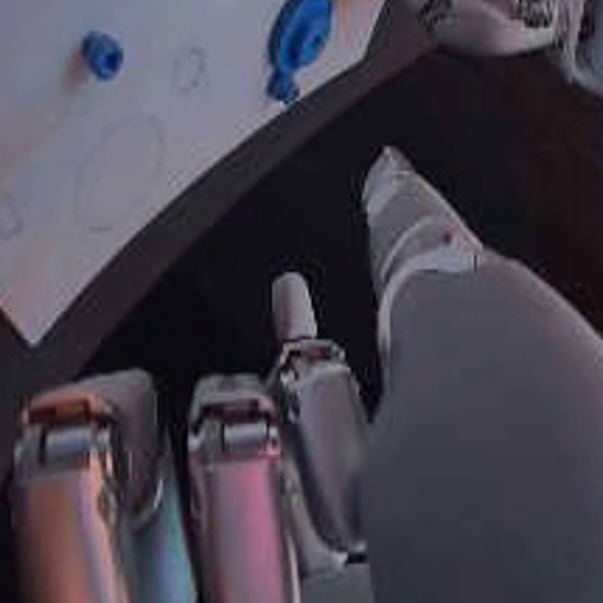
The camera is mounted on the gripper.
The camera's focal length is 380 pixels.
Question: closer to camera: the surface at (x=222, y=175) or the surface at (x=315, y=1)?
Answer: The surface at (x=315, y=1)

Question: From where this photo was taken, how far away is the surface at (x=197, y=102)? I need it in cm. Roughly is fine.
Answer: Approx. 24 centimetres

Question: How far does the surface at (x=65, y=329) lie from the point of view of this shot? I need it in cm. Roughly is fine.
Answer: Approx. 26 centimetres

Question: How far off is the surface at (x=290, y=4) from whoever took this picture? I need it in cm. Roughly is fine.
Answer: Approx. 24 centimetres

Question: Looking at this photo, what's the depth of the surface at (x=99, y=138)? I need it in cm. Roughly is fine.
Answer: Approx. 19 centimetres

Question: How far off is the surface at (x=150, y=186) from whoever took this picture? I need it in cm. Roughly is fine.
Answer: Approx. 25 centimetres

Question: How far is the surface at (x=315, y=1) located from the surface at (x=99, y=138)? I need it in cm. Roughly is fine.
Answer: Approx. 17 centimetres

